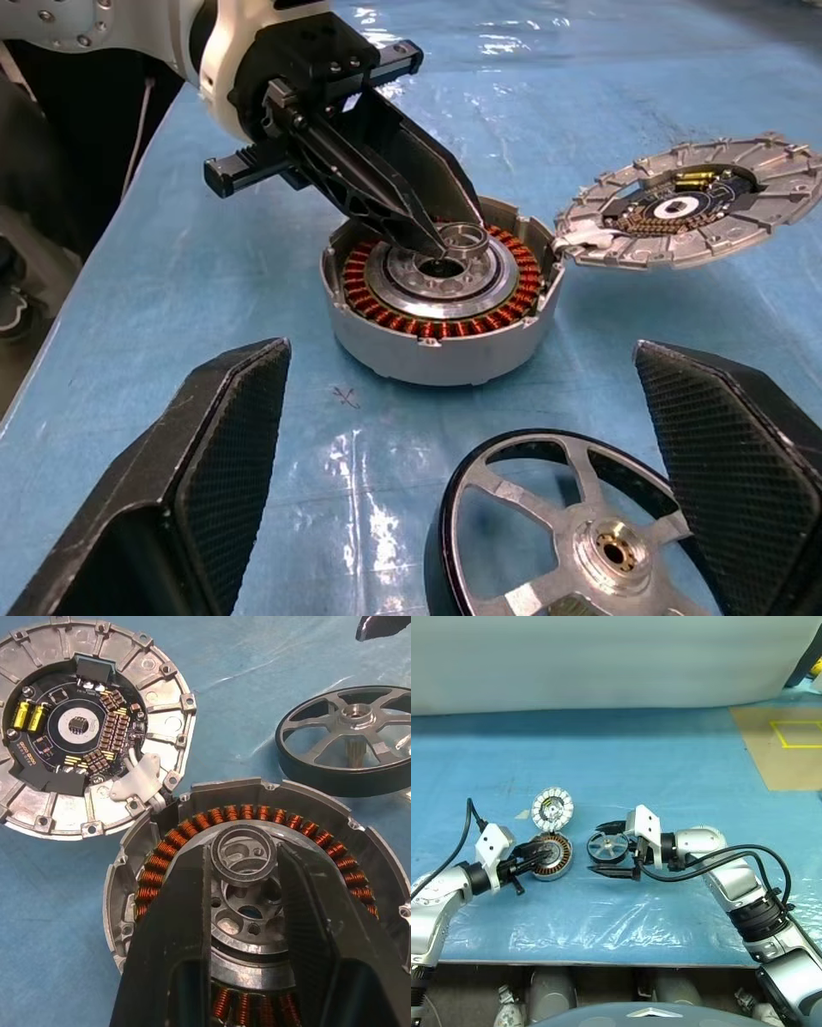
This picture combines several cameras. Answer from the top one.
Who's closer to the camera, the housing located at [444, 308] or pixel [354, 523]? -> Weighing the housing located at [444, 308] against pixel [354, 523] for camera distance, the nearer is pixel [354, 523].
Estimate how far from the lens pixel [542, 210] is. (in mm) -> Seen from the camera, pixel [542, 210] lies at a depth of 278 mm.
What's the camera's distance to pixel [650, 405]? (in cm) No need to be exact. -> Pixel [650, 405] is at a depth of 10 cm.
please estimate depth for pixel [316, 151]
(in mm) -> Along the camera's viewing axis, pixel [316, 151] is 179 mm out.
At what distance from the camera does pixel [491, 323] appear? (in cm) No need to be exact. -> In this image, the depth of pixel [491, 323] is roughly 18 cm.
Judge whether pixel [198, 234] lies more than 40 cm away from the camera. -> no
